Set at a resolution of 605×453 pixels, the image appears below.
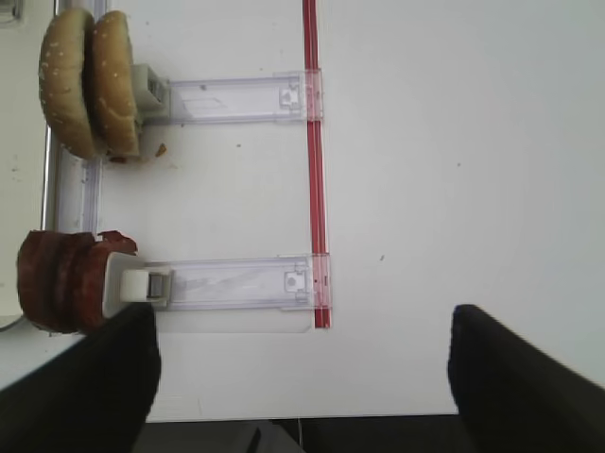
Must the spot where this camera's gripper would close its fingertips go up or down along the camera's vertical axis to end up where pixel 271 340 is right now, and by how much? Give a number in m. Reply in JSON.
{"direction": "down", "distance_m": 0.055}

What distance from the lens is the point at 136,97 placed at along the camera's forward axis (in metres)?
0.310

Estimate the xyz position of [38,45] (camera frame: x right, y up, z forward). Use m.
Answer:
(-0.206, 0.129, 0.360)

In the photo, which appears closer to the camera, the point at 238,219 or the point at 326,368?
the point at 326,368

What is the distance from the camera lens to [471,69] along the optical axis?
35.0 cm

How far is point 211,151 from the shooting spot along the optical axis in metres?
0.342

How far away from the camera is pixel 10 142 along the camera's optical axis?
346mm

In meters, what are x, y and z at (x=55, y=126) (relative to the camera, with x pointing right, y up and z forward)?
(-0.147, 0.051, 0.275)

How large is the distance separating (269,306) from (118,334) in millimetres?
226

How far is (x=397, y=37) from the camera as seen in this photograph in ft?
1.166

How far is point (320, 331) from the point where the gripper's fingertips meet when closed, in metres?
0.204

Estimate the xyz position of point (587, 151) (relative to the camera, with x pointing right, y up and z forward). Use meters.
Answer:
(0.204, 0.044, 0.337)

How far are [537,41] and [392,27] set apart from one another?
0.109 metres

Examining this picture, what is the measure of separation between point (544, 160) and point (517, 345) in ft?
0.925

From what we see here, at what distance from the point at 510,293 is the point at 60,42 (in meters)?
0.322

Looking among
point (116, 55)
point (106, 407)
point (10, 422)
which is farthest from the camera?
point (116, 55)

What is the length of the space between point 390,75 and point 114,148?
0.204 m

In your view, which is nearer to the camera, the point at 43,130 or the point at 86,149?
the point at 86,149

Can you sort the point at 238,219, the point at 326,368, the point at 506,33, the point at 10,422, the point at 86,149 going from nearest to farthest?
the point at 10,422, the point at 86,149, the point at 326,368, the point at 238,219, the point at 506,33

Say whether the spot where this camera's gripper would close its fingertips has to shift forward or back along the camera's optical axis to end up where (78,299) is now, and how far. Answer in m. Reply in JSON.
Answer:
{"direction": "forward", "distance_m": 0.140}

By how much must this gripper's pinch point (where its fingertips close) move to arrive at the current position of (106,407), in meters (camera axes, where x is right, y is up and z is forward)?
(-0.039, -0.006, -0.027)

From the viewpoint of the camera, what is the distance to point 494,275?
0.322m

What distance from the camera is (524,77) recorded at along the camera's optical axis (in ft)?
1.140

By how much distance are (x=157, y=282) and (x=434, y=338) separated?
18.9 centimetres

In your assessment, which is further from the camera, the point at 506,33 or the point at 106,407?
the point at 506,33

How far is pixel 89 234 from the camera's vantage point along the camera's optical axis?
29.1 centimetres

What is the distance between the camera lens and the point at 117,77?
0.873 ft
